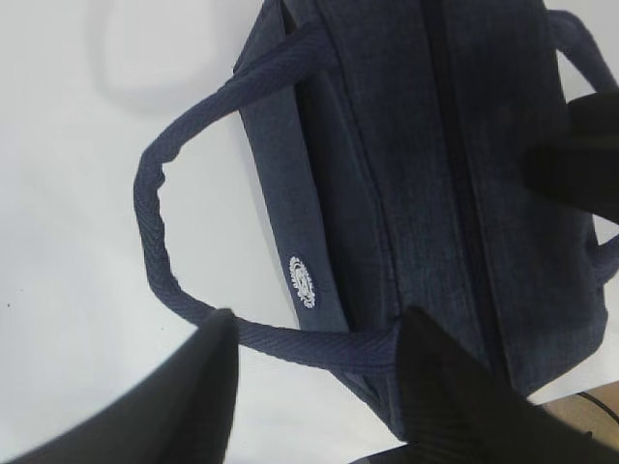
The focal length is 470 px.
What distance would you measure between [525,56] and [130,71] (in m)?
0.266

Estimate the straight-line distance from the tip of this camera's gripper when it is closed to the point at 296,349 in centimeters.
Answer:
6.1

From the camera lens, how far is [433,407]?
9.0cm

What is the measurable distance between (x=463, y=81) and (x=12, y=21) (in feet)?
1.019

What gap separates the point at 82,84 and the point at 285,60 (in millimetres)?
226

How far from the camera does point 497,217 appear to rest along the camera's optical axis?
0.609 feet

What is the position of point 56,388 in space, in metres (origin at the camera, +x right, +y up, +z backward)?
(-0.180, -0.122, -0.340)

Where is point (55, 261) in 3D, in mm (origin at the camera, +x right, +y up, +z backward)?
(-178, -32, -337)

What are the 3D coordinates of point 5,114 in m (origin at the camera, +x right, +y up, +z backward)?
(-0.208, 0.070, -0.328)

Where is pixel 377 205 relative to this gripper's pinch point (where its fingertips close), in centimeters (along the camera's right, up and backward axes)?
(2.1, 3.9, -4.8)

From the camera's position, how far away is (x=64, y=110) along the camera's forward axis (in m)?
0.334

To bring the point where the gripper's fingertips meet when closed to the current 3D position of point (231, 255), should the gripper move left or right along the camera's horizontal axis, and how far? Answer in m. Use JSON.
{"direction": "left", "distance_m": 0.061}

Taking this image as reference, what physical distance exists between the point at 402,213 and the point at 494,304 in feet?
0.184

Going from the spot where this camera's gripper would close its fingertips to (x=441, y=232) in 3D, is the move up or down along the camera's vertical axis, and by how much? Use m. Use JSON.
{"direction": "up", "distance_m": 0.029}

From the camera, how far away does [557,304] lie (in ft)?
0.629

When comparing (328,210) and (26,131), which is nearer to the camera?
(328,210)

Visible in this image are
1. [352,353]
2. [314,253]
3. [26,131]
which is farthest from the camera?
[26,131]

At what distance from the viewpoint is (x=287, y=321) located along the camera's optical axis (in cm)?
36.4

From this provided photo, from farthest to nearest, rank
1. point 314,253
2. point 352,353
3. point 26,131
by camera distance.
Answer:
point 26,131, point 314,253, point 352,353

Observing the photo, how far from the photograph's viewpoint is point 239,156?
353 mm

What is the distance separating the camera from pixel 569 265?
19.1 centimetres

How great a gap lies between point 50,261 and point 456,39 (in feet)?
0.987

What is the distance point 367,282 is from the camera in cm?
19.2

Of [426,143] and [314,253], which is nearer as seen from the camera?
[426,143]

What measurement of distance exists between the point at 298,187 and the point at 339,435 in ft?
0.771

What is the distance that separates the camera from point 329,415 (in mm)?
376

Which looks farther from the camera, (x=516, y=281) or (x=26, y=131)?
(x=26, y=131)
